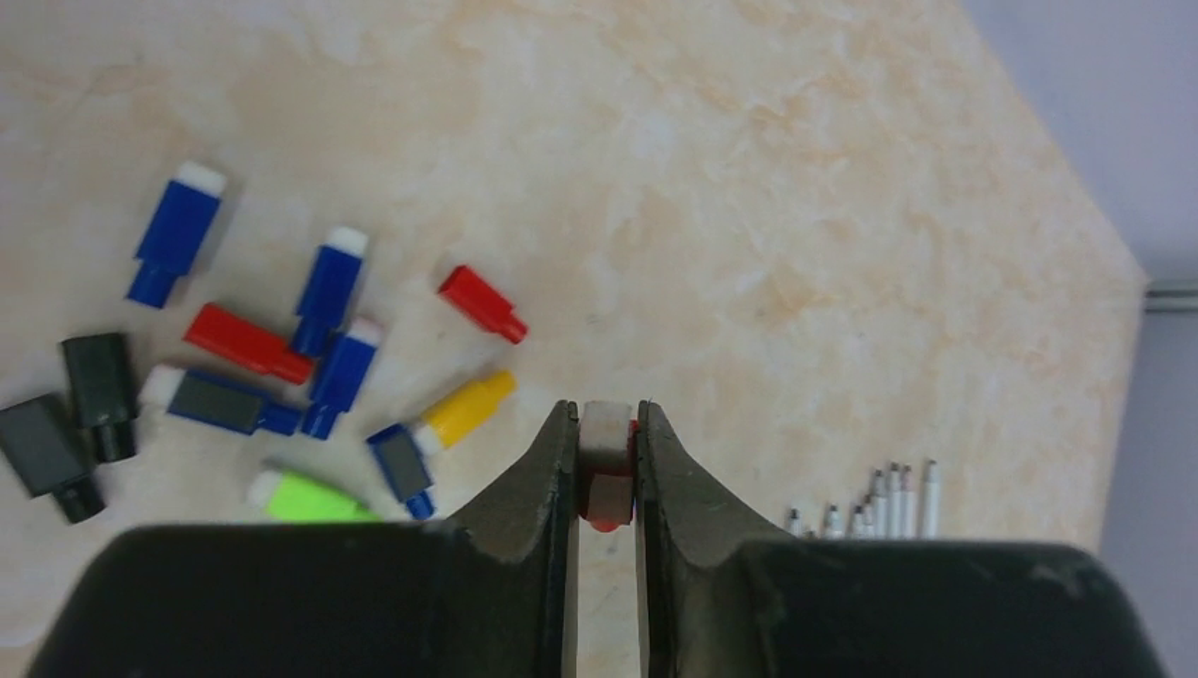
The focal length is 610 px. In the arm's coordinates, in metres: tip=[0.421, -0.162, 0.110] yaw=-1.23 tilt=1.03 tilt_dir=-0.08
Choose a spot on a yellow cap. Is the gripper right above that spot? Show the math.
Yellow cap: at (468, 406)
Spot straight below the gripper: (479, 399)
Offset right in the image ≈ -0.004 m
Offset up in the image ≈ -0.002 m
Image right, in the arm's axes = (cos(yaw), sin(yaw)) = (cos(-1.23), sin(-1.23)) = (0.334, -0.942)
Image up, in the arm's axes = (-sin(yaw), cos(yaw)) = (0.942, 0.334)
Move = offset right · image right + offset up · image up = -0.004 · (0.334, -0.942) + (-0.002) · (0.942, 0.334) = (-0.003, 0.003) m
New position = tip + move = (0.421, -0.162) + (-0.003, 0.003) = (0.418, -0.159) m
Length of the move = √((-0.003)² + 0.003²) = 0.004 m
Lined up (within 0.02 m)? 0.004 < 0.02, so yes
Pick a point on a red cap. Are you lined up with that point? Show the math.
Red cap: at (468, 290)
Spot straight below the gripper: (479, 399)
Offset right in the image ≈ -0.006 m
Offset up in the image ≈ 0.038 m
Image right, in the arm's axes = (cos(yaw), sin(yaw)) = (cos(-1.23), sin(-1.23)) = (0.334, -0.942)
Image up, in the arm's axes = (-sin(yaw), cos(yaw)) = (0.942, 0.334)
Move = offset right · image right + offset up · image up = -0.006 · (0.334, -0.942) + 0.038 · (0.942, 0.334) = (0.034, 0.018) m
New position = tip + move = (0.421, -0.162) + (0.034, 0.018) = (0.455, -0.144) m
Length of the move = √(0.034² + 0.018²) = 0.038 m
Lined up (within 0.02 m)? 0.038 ≥ 0.02, so no
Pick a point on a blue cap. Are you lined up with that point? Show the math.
Blue cap: at (188, 204)
Spot straight below the gripper: (479, 399)
Offset right in the image ≈ -0.087 m
Offset up in the image ≈ 0.056 m
Image right, in the arm's axes = (cos(yaw), sin(yaw)) = (cos(-1.23), sin(-1.23)) = (0.334, -0.942)
Image up, in the arm's axes = (-sin(yaw), cos(yaw)) = (0.942, 0.334)
Move = offset right · image right + offset up · image up = -0.087 · (0.334, -0.942) + 0.056 · (0.942, 0.334) = (0.024, 0.101) m
New position = tip + move = (0.421, -0.162) + (0.024, 0.101) = (0.445, -0.061) m
Length of the move = √(0.024² + 0.101²) = 0.104 m
Lined up (within 0.02 m)? 0.104 ≥ 0.02, so no
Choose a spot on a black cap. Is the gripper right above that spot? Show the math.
Black cap: at (93, 353)
Spot straight below the gripper: (479, 399)
Offset right in the image ≈ -0.106 m
Offset up in the image ≈ 0.015 m
Image right, in the arm's axes = (cos(yaw), sin(yaw)) = (cos(-1.23), sin(-1.23)) = (0.334, -0.942)
Image up, in the arm's axes = (-sin(yaw), cos(yaw)) = (0.942, 0.334)
Move = offset right · image right + offset up · image up = -0.106 · (0.334, -0.942) + 0.015 · (0.942, 0.334) = (-0.021, 0.105) m
New position = tip + move = (0.421, -0.162) + (-0.021, 0.105) = (0.400, -0.057) m
Length of the move = √((-0.021)² + 0.105²) = 0.107 m
Lined up (within 0.02 m)? 0.107 ≥ 0.02, so no
